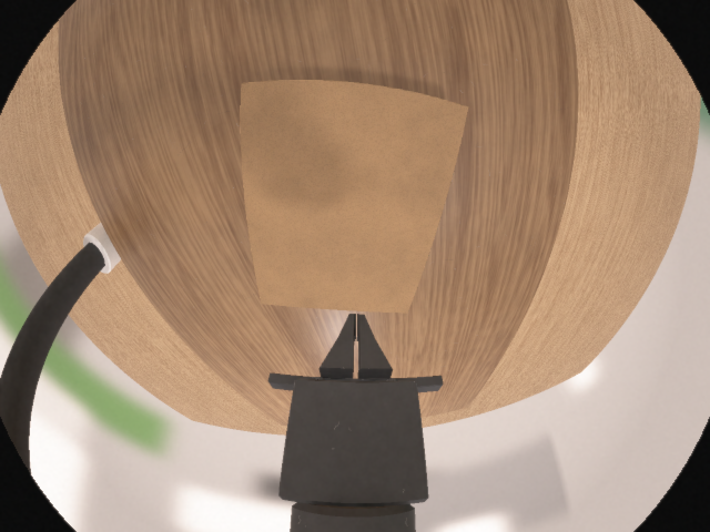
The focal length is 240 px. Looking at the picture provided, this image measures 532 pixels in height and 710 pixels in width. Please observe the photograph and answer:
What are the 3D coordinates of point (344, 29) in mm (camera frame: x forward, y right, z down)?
(147, -10, -223)

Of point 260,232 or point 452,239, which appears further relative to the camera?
point 452,239

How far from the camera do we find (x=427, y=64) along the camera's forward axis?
16.9cm

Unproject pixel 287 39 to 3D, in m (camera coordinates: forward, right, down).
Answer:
(0.150, -0.064, -0.217)

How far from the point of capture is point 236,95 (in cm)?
18.1

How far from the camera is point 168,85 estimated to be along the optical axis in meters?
0.155

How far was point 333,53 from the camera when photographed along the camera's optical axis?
0.537 feet

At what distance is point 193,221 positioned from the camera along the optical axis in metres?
0.264

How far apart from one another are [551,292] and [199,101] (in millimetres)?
2235

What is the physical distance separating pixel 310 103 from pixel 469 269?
299 millimetres

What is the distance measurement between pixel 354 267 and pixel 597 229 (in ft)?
6.681

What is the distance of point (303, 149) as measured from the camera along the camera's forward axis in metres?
0.178

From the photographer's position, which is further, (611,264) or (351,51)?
(611,264)

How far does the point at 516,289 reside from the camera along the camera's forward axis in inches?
14.18

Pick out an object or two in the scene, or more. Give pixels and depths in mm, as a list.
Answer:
- box (344, 190): 202 mm

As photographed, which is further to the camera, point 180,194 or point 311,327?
point 311,327

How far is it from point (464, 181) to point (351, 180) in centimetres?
14.2

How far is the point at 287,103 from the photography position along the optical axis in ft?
0.503
